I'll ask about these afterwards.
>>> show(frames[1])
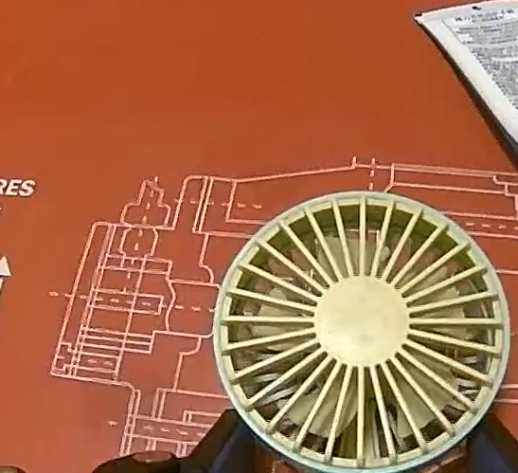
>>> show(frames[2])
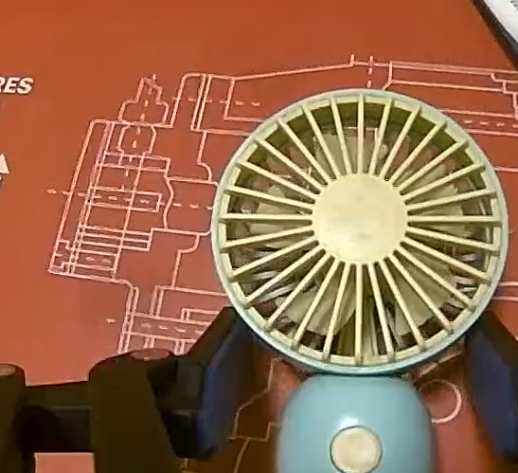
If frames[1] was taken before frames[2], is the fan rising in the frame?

yes

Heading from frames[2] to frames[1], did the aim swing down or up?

up

